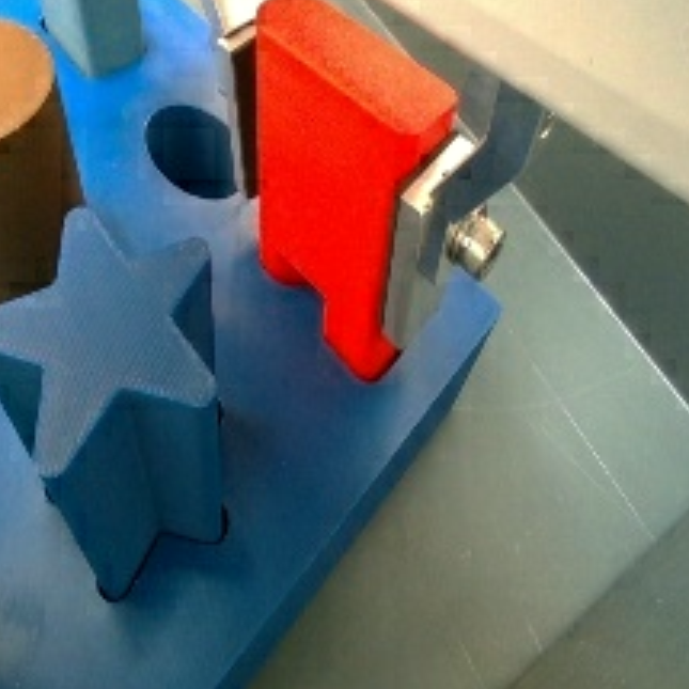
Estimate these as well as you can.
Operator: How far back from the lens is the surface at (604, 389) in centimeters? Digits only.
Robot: 22.8
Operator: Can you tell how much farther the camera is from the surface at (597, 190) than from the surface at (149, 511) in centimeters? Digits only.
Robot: 14.2
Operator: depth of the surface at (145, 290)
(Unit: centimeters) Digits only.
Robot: 9.5
